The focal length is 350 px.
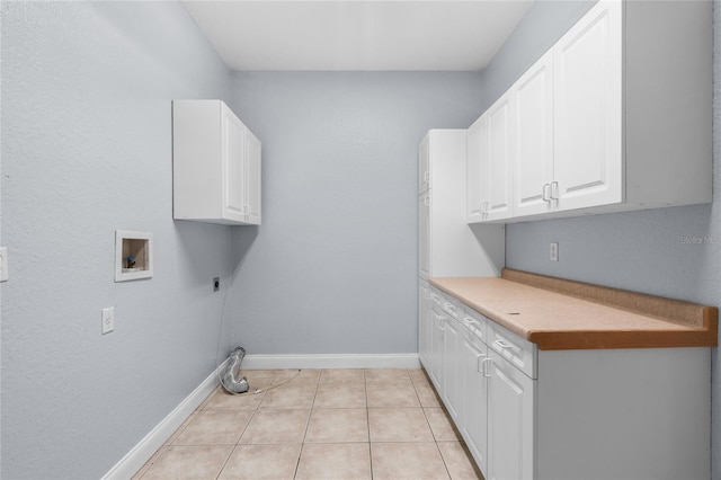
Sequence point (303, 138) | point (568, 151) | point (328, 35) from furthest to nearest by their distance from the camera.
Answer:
point (303, 138), point (328, 35), point (568, 151)

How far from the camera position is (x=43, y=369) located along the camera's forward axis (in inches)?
52.2

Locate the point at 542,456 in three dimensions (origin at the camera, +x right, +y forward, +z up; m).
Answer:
(0.64, 1.23, -0.76)

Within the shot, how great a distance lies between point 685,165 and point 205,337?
10.0 feet

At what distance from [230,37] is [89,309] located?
2.38m

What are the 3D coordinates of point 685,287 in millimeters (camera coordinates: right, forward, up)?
(1240, 1340, -183)

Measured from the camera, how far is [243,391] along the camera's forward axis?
113 inches

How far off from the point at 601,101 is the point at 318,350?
2939 millimetres

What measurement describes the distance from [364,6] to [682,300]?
2.53 metres

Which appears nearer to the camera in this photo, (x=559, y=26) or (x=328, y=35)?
(x=559, y=26)

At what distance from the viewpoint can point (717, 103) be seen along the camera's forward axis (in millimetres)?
1253

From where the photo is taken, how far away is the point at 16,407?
123 centimetres

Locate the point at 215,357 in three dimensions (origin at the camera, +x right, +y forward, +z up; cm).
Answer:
(-125, 302, -101)

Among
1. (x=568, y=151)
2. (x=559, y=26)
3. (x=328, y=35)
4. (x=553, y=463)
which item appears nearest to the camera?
(x=553, y=463)

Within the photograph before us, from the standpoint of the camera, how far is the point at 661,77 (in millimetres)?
1255

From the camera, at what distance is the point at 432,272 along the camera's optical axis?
291 centimetres

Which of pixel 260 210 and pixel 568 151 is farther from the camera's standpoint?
pixel 260 210

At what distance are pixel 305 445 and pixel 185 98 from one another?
244 centimetres

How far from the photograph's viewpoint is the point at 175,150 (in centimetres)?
231

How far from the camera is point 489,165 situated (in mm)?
2447

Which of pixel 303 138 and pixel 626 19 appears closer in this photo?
pixel 626 19

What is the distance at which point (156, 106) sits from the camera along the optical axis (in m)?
2.11

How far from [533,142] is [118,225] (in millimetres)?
2158
